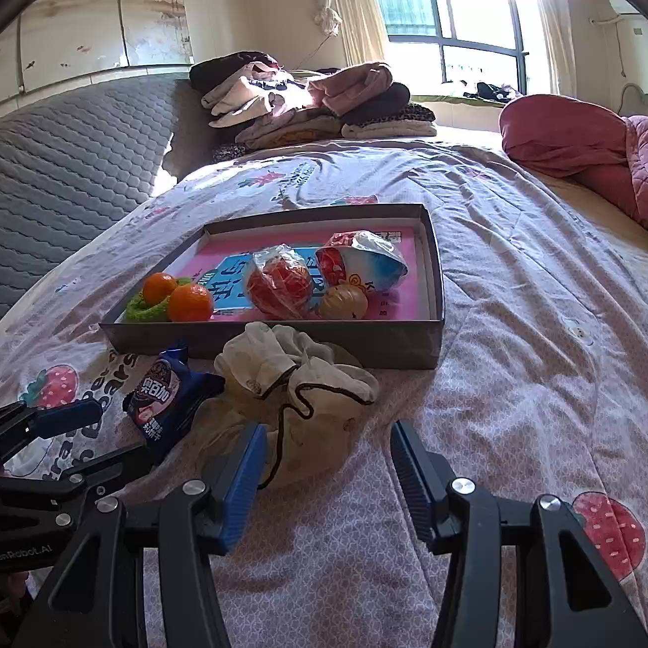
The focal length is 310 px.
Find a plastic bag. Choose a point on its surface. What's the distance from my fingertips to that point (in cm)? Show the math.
Where the fingertips would meet: at (333, 433), depth: about 12.9 cm
Plastic bag: at (277, 277), depth: about 19.9 cm
Forward = object depth - fingertip depth = 19.9 - 12.9 = 7.0 cm
Right of the fingertips: about -3.7 cm
Down from the fingertips: about -8.4 cm
Total distance = sqrt(forward^2 + right^2 + down^2) = sqrt(7.0^2 + (-3.7)^2 + (-8.4)^2) = 11.5 cm
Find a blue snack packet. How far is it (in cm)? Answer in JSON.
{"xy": [169, 395], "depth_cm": 16.1}
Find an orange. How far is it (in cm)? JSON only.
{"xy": [191, 302], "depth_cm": 22.5}
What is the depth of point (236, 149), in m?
1.106
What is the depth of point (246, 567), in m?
0.115
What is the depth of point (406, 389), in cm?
17.7
